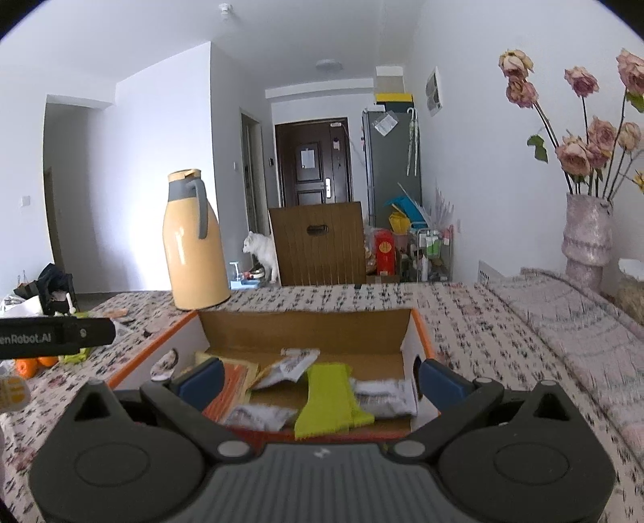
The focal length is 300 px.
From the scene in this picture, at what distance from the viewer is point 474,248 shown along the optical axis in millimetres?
1534

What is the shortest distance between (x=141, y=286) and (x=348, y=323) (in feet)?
11.14

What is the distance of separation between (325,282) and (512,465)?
4.014 ft

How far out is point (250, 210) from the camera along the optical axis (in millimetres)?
3641

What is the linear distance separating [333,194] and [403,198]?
7.532 ft

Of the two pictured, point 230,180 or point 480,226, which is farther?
point 230,180

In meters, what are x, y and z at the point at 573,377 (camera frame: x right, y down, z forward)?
(0.332, 0.116, 0.282)

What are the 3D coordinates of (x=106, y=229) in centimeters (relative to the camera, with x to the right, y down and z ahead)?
(-256.3, -72.5, 281.6)

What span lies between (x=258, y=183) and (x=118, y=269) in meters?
2.14

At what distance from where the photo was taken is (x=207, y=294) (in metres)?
0.62

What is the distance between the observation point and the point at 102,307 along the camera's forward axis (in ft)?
2.25

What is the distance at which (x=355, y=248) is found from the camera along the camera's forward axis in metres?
1.25

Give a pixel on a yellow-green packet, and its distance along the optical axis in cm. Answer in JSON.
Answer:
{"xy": [326, 398], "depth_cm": 22.5}

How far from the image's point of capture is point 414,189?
285.3cm

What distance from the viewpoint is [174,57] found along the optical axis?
6.901 ft

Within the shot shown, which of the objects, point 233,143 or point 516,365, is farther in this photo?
point 233,143

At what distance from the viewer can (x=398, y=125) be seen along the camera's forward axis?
263.4 cm

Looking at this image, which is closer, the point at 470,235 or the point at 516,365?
the point at 516,365
